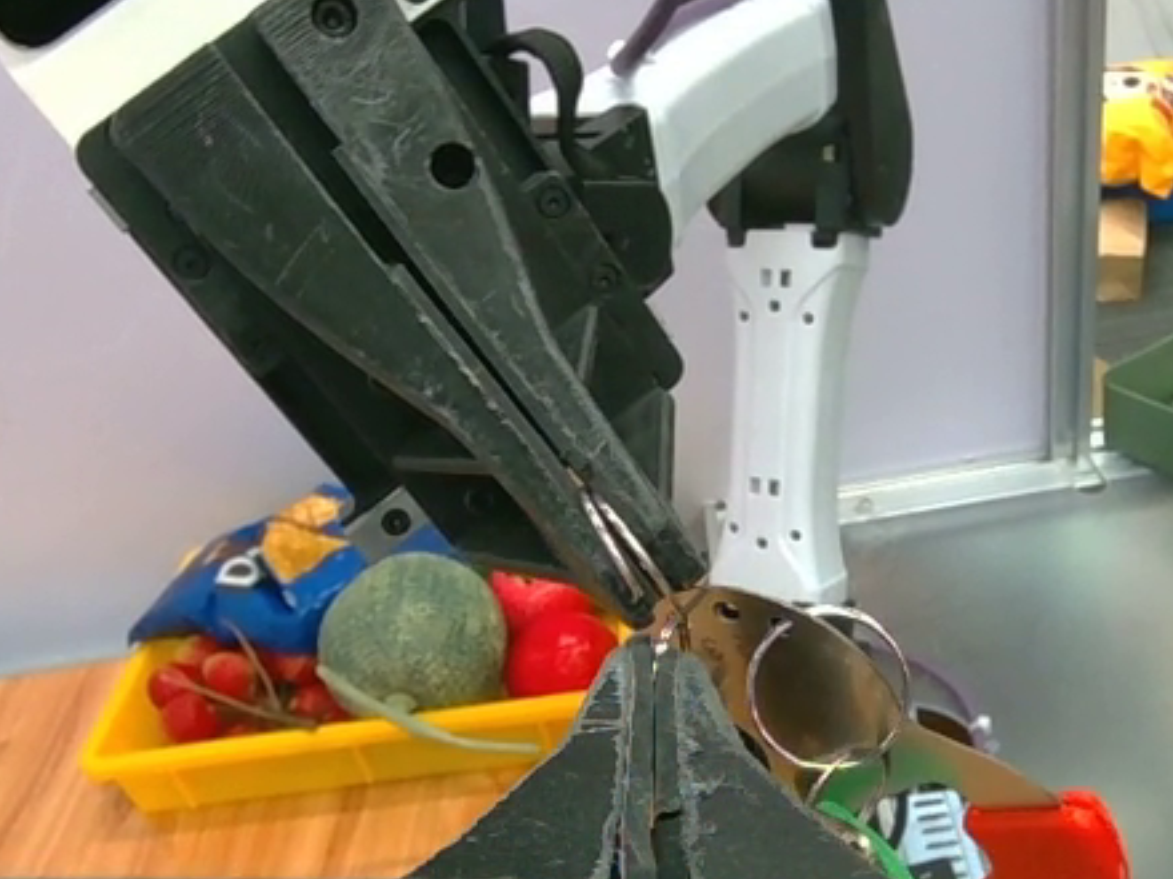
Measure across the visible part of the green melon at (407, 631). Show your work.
Real size ≈ 11.7 cm
Edges: (321, 631), (505, 631)
Size in pixels = 505 - 321 = 184 px
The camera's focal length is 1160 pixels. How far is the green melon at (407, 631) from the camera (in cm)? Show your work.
Depth = focal length · real size / size in pixels = 1160 · 11.7 / 184 = 73.8 cm
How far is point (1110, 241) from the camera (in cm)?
283.2
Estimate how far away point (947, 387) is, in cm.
89.9
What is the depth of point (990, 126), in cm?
78.3
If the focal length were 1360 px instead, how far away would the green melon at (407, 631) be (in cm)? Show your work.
Depth = focal length · real size / size in pixels = 1360 · 11.7 / 184 = 86.5 cm
